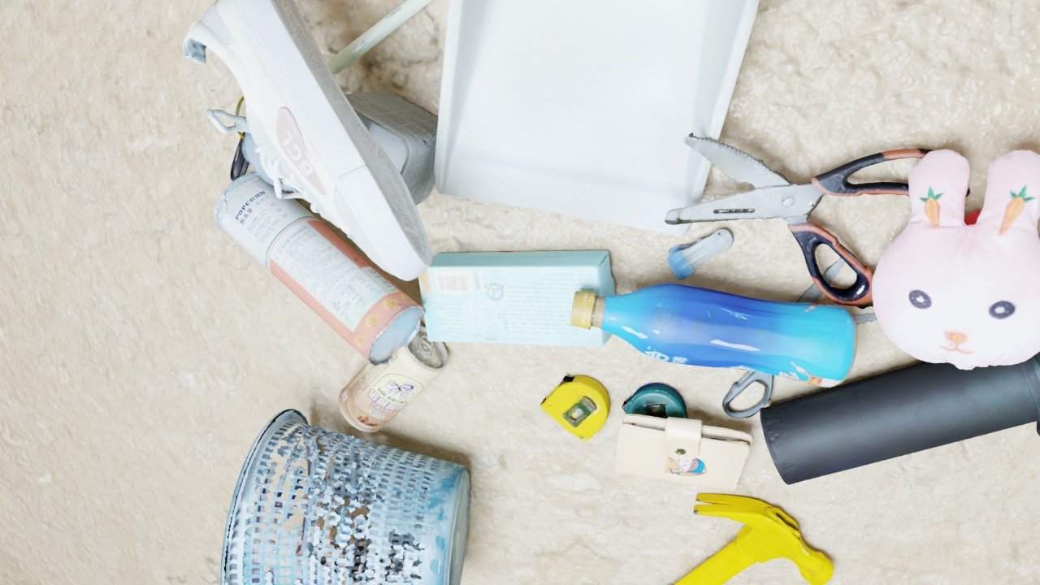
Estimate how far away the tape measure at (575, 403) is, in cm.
70.9
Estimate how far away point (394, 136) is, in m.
0.594
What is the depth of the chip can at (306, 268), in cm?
69.5
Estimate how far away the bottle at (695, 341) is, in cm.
60.0
